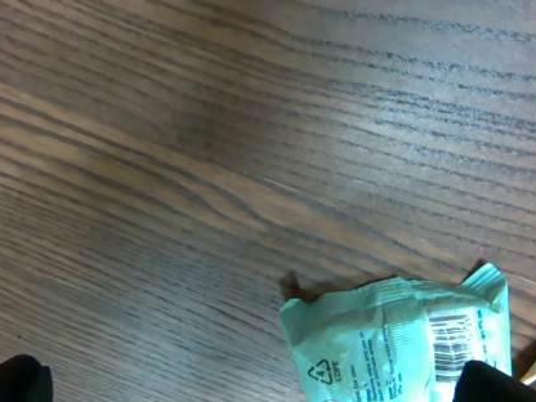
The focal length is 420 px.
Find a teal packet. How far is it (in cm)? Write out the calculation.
Position in the image: (385, 339)
Endpoints: (303, 389), (509, 358)
Apparent size = √((509 − 303)² + (389 − 358)²) = 208 px
Actual size ≈ 7.3 cm
Distance from the camera = focal length × actual size / apparent size = 420 × 7.3 / 208 = 14.7 cm
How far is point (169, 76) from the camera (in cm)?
15.0
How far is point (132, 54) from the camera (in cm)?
14.9
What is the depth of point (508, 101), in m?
0.139
